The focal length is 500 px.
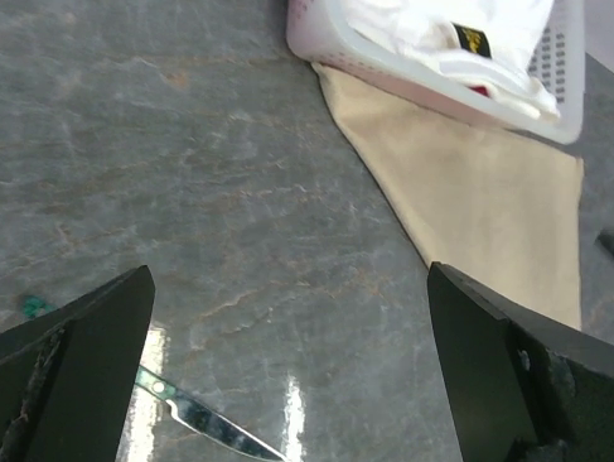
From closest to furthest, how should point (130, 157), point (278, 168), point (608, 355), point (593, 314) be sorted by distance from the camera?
point (608, 355), point (130, 157), point (278, 168), point (593, 314)

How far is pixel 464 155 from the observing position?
22.02 inches

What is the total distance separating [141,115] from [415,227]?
0.938 ft

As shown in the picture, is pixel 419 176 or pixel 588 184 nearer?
pixel 419 176

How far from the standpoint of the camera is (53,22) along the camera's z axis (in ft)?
1.026

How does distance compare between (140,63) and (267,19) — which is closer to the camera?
(140,63)

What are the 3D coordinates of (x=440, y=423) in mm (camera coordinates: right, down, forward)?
(138, 199, 518)

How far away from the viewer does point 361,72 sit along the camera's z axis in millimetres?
418

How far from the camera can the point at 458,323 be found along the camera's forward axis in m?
0.126

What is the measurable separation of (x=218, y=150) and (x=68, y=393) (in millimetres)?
302

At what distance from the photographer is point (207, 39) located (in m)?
0.379

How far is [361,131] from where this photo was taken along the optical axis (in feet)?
1.524

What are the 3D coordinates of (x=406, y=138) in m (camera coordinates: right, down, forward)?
(0.100, -0.094, 0.501)

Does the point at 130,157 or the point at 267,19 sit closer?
the point at 130,157

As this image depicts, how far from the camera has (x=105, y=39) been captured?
0.332 meters

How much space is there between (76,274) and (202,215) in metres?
0.098

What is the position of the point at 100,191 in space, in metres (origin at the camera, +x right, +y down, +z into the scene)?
(-0.139, -0.027, 0.327)

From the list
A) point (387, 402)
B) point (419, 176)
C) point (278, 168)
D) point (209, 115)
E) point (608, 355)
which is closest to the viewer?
point (608, 355)

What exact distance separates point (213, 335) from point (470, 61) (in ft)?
1.012

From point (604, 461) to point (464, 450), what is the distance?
0.060m

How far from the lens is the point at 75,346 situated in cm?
9.7

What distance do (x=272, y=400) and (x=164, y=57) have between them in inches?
10.96

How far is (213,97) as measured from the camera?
38.0 centimetres
